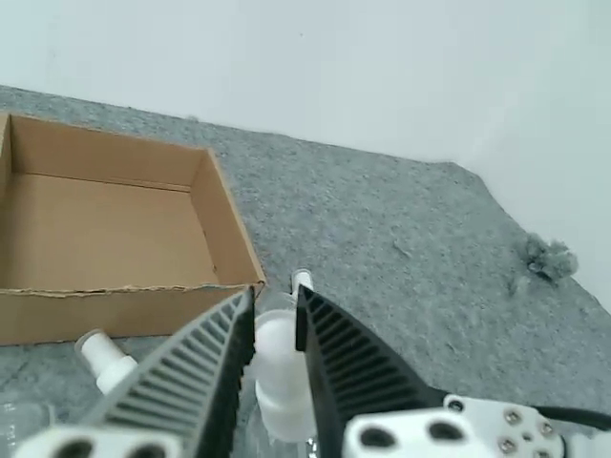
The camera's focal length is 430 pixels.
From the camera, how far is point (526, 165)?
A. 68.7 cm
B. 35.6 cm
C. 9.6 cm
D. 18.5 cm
A.

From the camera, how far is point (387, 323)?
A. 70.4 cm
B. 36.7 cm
B.

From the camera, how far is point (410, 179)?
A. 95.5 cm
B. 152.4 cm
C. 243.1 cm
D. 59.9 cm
D.

